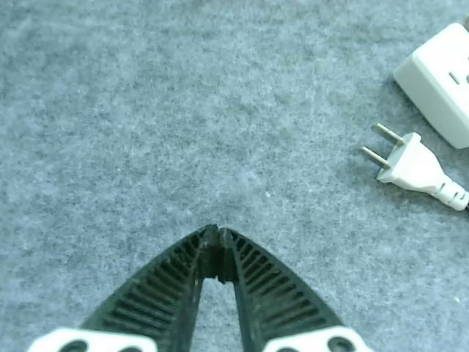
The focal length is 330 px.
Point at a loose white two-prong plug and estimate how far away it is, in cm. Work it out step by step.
Location: (410, 167)
Opposite edges: (409, 190), (425, 146)
Size in the image = sqrt((425 - 409)^2 + (190 - 146)^2) = 47 px
Actual size ≈ 2.0 cm
Depth = focal length * actual size / size in the image = 330 * 2.0 / 47 = 14.0 cm
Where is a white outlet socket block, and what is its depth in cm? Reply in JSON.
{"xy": [440, 81], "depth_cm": 13.8}
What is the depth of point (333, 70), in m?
0.16
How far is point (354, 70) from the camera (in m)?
0.16
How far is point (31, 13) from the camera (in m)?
0.16
